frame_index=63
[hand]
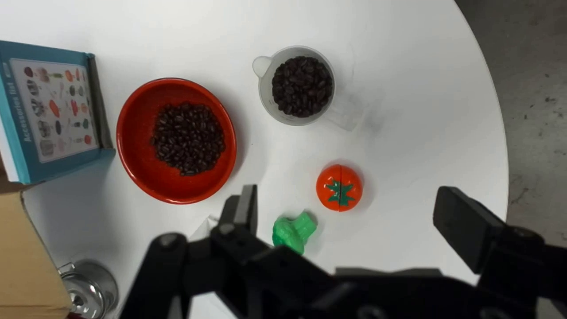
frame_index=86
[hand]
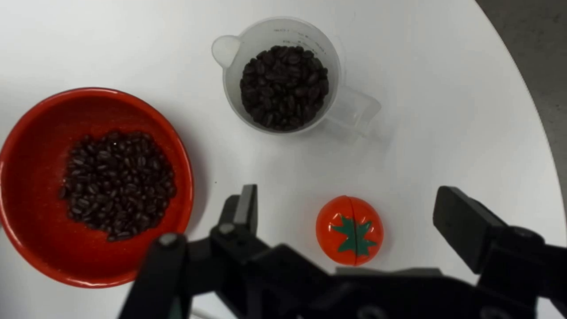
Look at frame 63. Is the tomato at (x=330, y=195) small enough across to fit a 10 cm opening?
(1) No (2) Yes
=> (2) Yes
